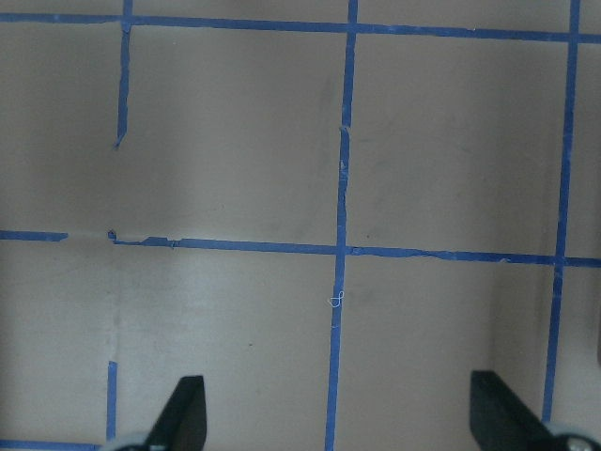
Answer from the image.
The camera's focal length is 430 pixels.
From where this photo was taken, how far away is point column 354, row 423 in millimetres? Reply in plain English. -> The image puts point column 354, row 423 at a depth of 483mm.
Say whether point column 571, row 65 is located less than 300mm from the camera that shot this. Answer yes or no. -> no
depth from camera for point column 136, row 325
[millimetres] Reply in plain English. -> Point column 136, row 325 appears at a camera distance of 481mm.
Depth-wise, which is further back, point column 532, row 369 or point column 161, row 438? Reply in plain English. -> Of point column 532, row 369 and point column 161, row 438, the more remote from the camera is point column 532, row 369.
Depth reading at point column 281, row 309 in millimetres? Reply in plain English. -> The distance from the camera to point column 281, row 309 is 479mm.
